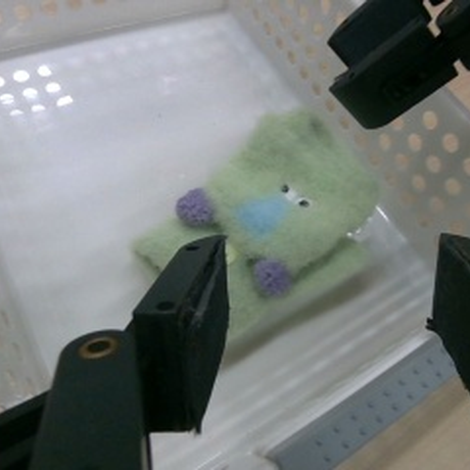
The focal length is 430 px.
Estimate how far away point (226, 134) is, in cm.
26.1
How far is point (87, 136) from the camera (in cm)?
24.1
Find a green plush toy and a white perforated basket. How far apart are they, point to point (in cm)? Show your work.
Green plush toy: pixel (288, 196), depth ≈ 19.8 cm
White perforated basket: pixel (73, 106), depth ≈ 24.9 cm
Offset across the image ≈ 14.1 cm
Depth offset = 24.9 - 19.8 = 5.1 cm
Distance = √(offset across the image² + depth offset²) = √(14.1² + 5.1²) = 15.0 cm
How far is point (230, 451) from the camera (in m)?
0.18
